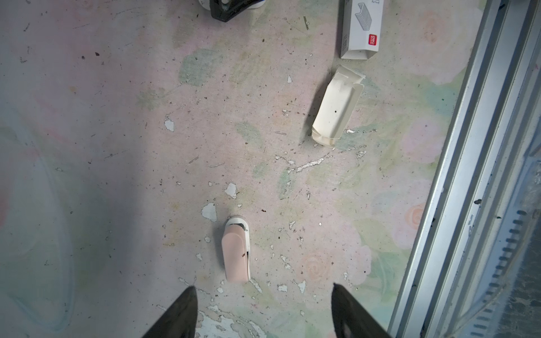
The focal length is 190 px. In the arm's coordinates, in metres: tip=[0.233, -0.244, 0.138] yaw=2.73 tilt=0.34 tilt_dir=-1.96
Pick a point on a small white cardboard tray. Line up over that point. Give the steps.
Small white cardboard tray: pixel (337, 107)
Where the gripper would land: (262, 214)
Error right in the picture ≈ 0.076 m
Error up in the picture ≈ 0.108 m
Picture right, in the arm's axes = (cos(yaw), sin(yaw)) = (cos(2.73), sin(2.73)) = (-0.916, 0.400)
Picture up, in the arm's axes = (-sin(yaw), cos(yaw)) = (-0.400, -0.916)
Move = error right · picture right + error up · picture up = 0.076 · (-0.916, 0.400) + 0.108 · (-0.400, -0.916) = (-0.113, -0.069) m
Target = tip + move = (0.233, -0.244) + (-0.113, -0.069) = (0.120, -0.313) m
Distance to move = √((-0.113)² + (-0.069)²) = 0.132 m
Lined up before moving (within 0.02 m)? 0.132 ≥ 0.02, so no
